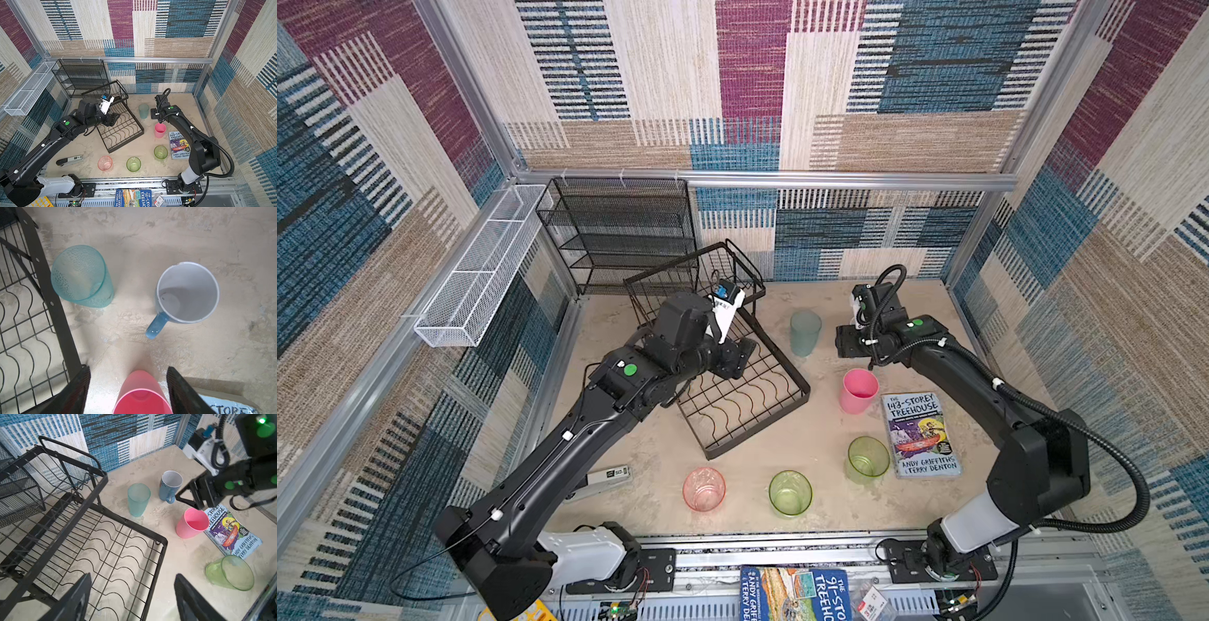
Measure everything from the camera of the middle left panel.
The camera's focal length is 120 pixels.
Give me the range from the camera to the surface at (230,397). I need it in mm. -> 229 mm.
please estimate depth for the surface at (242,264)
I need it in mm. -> 291 mm.
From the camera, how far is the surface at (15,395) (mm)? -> 226 mm.
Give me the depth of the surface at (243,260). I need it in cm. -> 29.3 cm.
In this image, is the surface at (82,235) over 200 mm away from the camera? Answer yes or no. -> Yes.
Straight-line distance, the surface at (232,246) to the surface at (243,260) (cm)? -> 3.9 cm.
